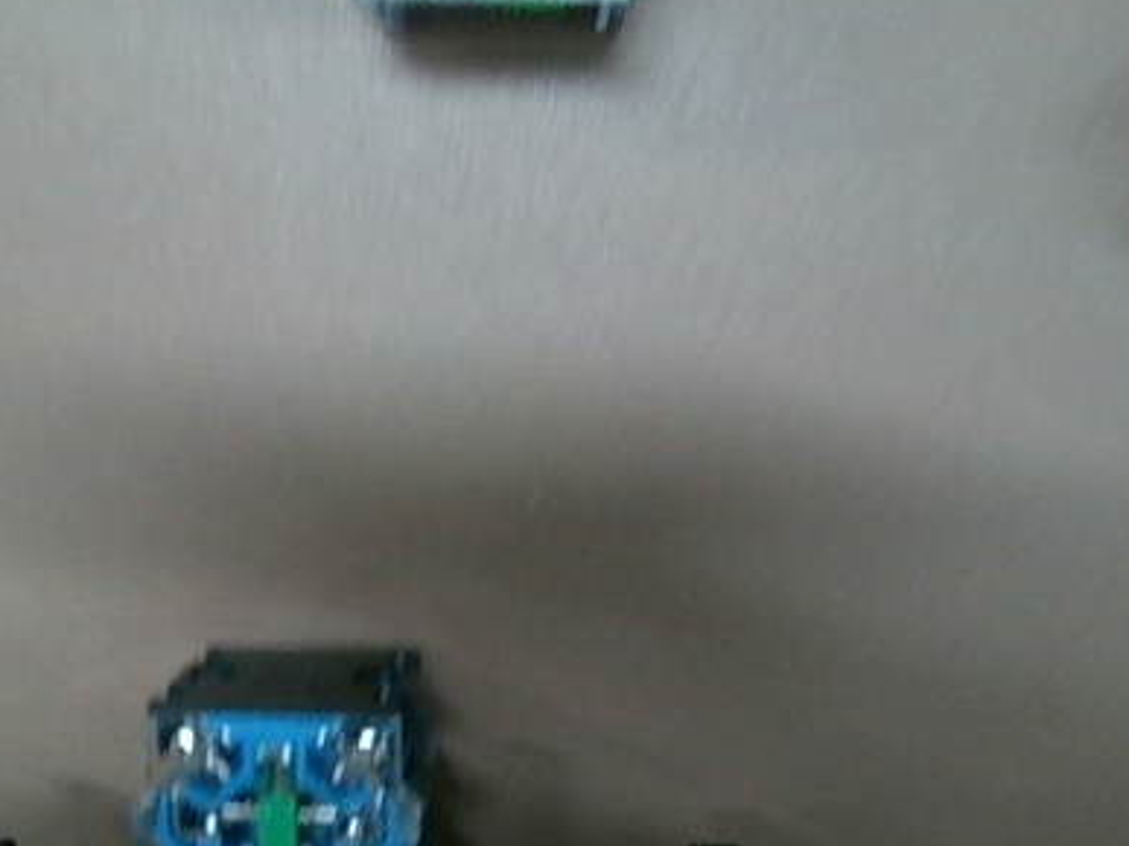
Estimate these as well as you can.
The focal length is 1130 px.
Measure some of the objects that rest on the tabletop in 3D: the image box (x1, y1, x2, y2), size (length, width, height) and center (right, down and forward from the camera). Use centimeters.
black plastic part: [149, 648, 426, 761], [3.5, 1.0, 1.9], [-3.6, 3.6, 15.2] cm

